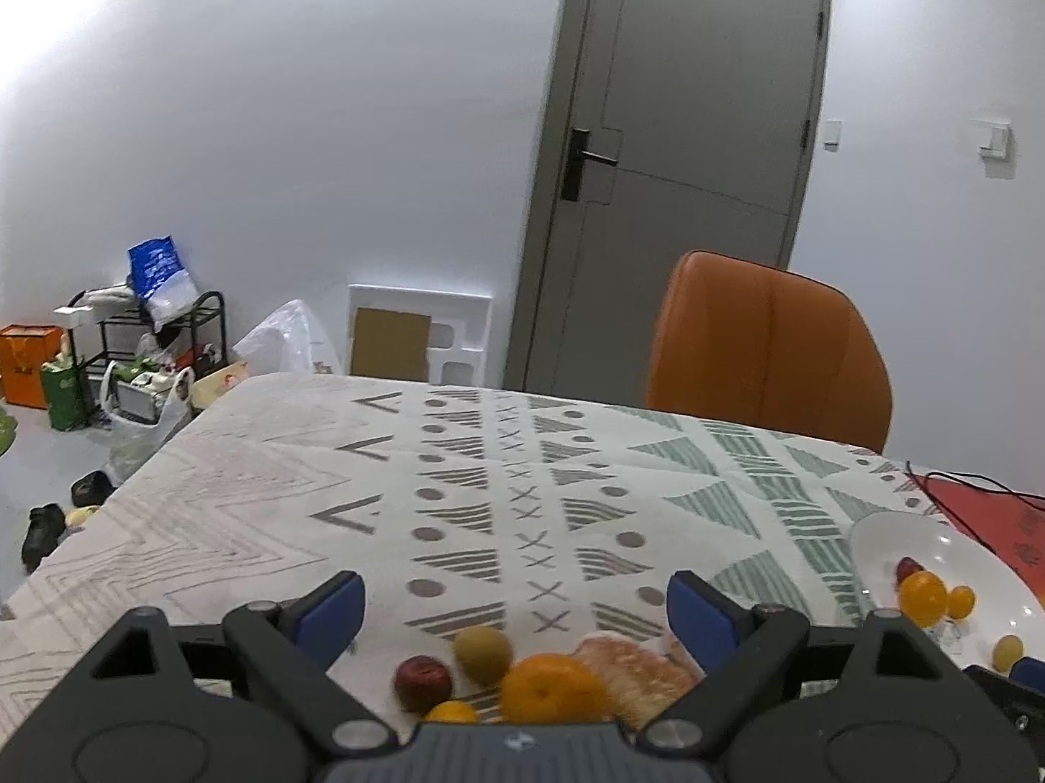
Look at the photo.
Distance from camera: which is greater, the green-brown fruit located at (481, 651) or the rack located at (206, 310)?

rack

